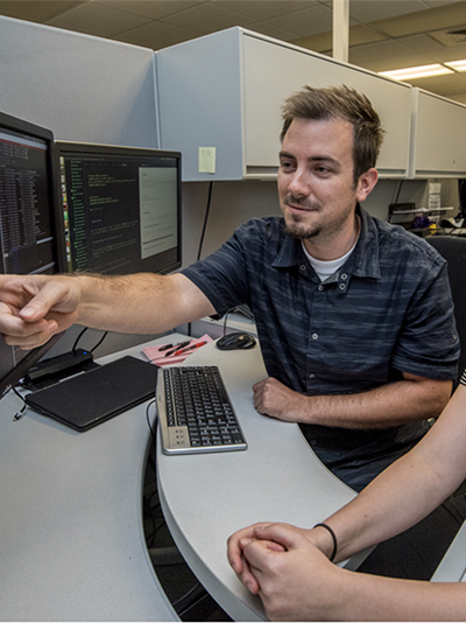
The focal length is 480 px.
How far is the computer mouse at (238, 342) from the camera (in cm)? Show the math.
Edge pixels: (215, 342), (256, 339)
Actual span ≈ 11.3 cm
Span in pixels = √((256 - 215)² + (342 - 339)²) = 41 px
Depth = focal length × actual span / span in pixels = 480 × 11.3 / 41 = 132.3 cm
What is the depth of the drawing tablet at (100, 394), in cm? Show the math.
Edge pixels: (42, 415), (159, 368)
Actual span ≈ 27.7 cm
Span in pixels = √((159 - 42)² + (415 - 368)²) = 126 px
Depth = focal length × actual span / span in pixels = 480 × 27.7 / 126 = 105.5 cm
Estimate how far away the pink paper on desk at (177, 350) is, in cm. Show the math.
Edge pixels: (143, 354), (212, 339)
Actual span ≈ 19.7 cm
Span in pixels = √((212 - 143)² + (354 - 339)²) = 71 px
Depth = focal length × actual span / span in pixels = 480 × 19.7 / 71 = 133.2 cm
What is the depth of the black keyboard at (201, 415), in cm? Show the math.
Edge pixels: (158, 430), (242, 430)
Actual span ≈ 15.6 cm
Span in pixels = 242 - 158 = 84 px
Depth = focal length × actual span / span in pixels = 480 × 15.6 / 84 = 89.1 cm
